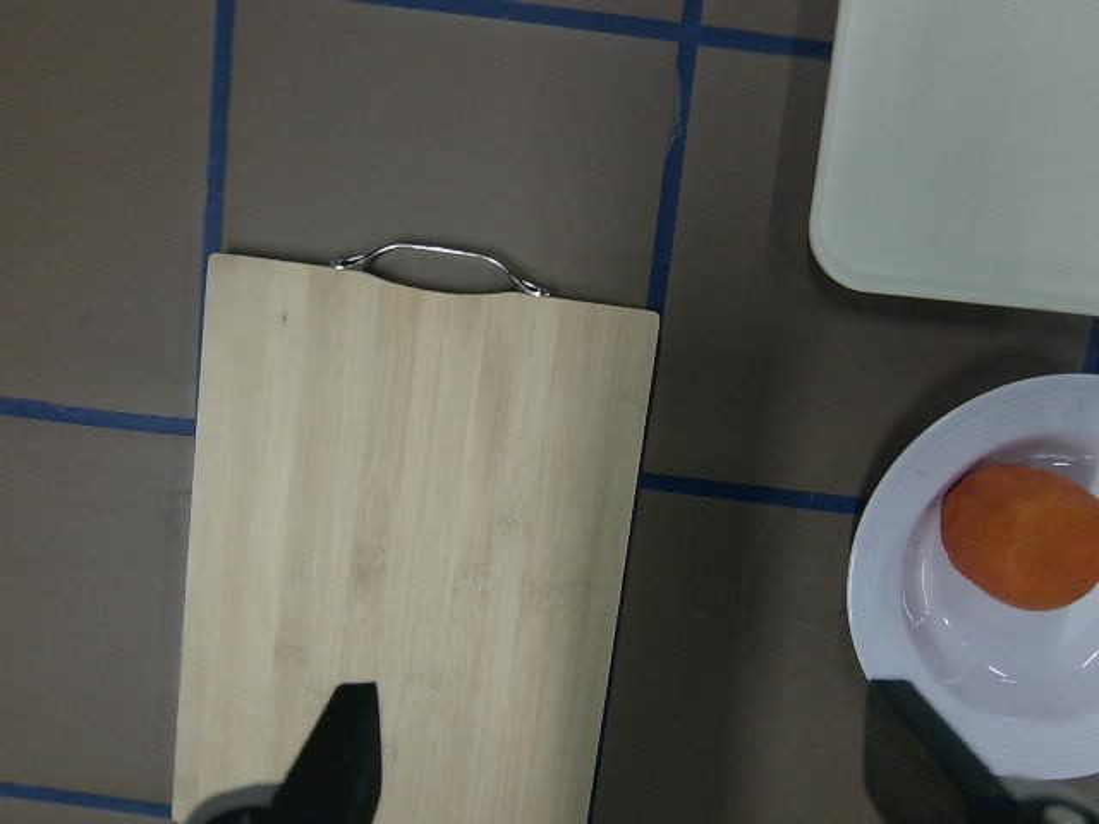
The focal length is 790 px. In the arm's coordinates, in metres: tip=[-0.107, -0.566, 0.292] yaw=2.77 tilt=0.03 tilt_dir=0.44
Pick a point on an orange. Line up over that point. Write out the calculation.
Orange: at (1020, 524)
Spot straight below the gripper: (586, 457)
Error right in the image ≈ 0.207 m
Error up in the image ≈ -0.025 m
Image right, in the arm's axes = (cos(yaw), sin(yaw)) = (cos(2.77), sin(2.77)) = (-0.932, 0.363)
Image up, in the arm's axes = (-sin(yaw), cos(yaw)) = (-0.363, -0.932)
Move = error right * image right + error up * image up = 0.207 * (-0.932, 0.363) + (-0.025) * (-0.363, -0.932) = (-0.184, 0.098) m
New position = tip + move = (-0.107, -0.566) + (-0.184, 0.098) = (-0.291, -0.468) m
Distance to move = sqrt((-0.184)^2 + 0.098^2) = 0.208 m
Lined up before the move (within 0.02 m)? 0.208 >= 0.02, so no
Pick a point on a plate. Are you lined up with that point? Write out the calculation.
Plate: at (1008, 673)
Spot straight below the gripper: (586, 457)
Error right in the image ≈ 0.239 m
Error up in the image ≈ -0.128 m
Image right, in the arm's axes = (cos(yaw), sin(yaw)) = (cos(2.77), sin(2.77)) = (-0.932, 0.363)
Image up, in the arm's axes = (-sin(yaw), cos(yaw)) = (-0.363, -0.932)
Move = error right * image right + error up * image up = 0.239 * (-0.932, 0.363) + (-0.128) * (-0.363, -0.932) = (-0.176, 0.206) m
New position = tip + move = (-0.107, -0.566) + (-0.176, 0.206) = (-0.283, -0.360) m
Distance to move = sqrt((-0.176)^2 + 0.206^2) = 0.271 m
Lined up (within 0.02 m)? 0.271 >= 0.02, so no
